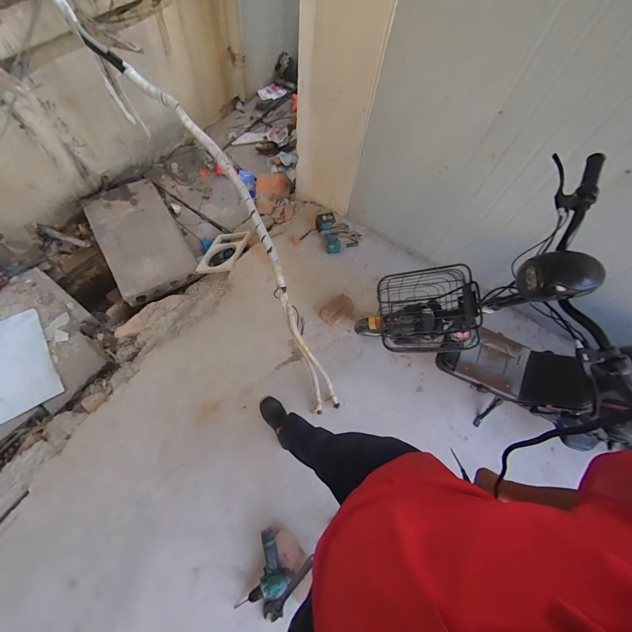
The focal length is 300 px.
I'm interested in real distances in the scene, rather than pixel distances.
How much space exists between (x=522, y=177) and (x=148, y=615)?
2.197 m

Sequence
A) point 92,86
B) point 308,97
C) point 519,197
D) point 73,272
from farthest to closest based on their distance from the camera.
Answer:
point 73,272 → point 92,86 → point 308,97 → point 519,197

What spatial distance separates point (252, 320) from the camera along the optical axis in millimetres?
1676

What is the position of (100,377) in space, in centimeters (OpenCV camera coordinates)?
(-128.2, 36.5, 179.2)

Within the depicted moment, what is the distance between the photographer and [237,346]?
1646 mm

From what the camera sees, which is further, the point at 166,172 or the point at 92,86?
the point at 166,172

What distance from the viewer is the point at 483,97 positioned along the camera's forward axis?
3.481 feet

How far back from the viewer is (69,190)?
207.2 cm

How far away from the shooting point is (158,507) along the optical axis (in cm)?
133.3

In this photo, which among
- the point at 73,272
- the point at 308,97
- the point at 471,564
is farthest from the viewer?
the point at 73,272

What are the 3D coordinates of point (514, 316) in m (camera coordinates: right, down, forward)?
(1.163, 0.001, 1.770)

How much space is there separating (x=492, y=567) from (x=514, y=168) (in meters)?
1.366

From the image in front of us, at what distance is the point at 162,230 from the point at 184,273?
35.4 centimetres

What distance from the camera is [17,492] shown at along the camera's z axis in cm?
135.7

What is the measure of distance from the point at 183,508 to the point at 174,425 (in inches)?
14.30

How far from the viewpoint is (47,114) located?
1.748 metres

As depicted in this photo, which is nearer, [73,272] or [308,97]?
[308,97]

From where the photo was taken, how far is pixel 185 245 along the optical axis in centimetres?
197.5

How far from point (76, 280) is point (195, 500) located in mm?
1894

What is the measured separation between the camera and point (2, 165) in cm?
172.6

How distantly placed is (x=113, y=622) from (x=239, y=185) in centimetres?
179.9

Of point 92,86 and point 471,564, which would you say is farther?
point 92,86

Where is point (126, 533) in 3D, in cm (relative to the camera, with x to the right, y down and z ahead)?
(-81.0, 93.1, 129.1)
